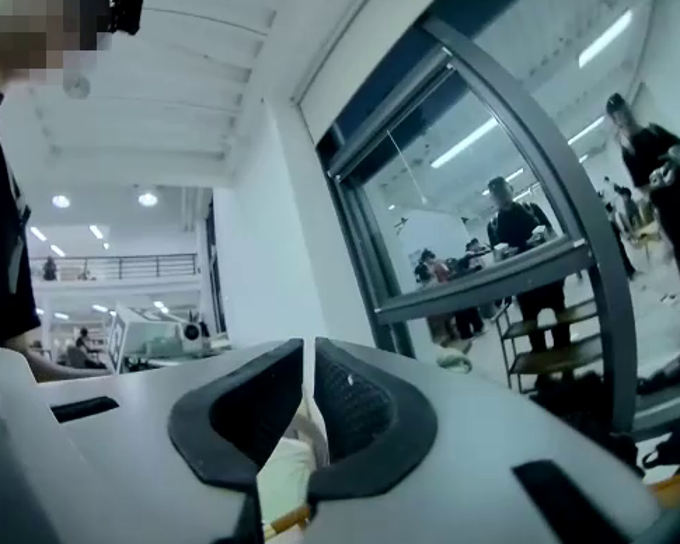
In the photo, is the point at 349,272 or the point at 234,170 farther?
the point at 234,170

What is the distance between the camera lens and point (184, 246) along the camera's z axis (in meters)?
5.100

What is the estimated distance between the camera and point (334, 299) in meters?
0.942

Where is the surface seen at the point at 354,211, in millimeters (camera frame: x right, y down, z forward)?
(80, -323, 1102)

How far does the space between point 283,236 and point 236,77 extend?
1366mm

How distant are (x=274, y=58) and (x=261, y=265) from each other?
1445 millimetres

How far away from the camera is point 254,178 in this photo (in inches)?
54.16

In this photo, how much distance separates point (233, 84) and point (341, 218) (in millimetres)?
1425

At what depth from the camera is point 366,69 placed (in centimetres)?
74.0

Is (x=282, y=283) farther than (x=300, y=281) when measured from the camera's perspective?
Yes

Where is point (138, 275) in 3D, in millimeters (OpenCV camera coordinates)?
(-5537, 317, 4341)

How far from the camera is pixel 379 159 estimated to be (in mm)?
990

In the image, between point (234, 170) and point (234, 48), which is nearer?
point (234, 48)

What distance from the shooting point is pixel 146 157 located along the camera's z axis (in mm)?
1354

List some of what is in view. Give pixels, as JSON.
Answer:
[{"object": "slipper", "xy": [288, 477]}]

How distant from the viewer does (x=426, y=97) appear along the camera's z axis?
0.661 m

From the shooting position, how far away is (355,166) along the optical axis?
1001 millimetres

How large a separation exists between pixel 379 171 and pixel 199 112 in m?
1.622
